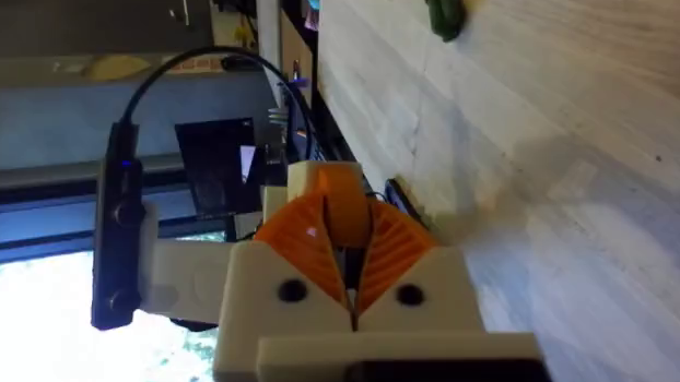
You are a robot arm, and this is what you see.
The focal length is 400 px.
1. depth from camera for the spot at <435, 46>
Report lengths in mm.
It's 384 mm away.
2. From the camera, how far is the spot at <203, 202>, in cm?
It's 214.0 cm away.
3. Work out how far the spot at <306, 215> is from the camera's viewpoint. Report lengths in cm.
Somewhere near 17.7 cm.
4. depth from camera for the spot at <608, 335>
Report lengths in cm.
Depth: 23.9 cm.
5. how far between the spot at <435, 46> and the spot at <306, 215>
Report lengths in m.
Close to 0.278 m.
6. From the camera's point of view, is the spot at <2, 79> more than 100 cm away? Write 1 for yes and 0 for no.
1
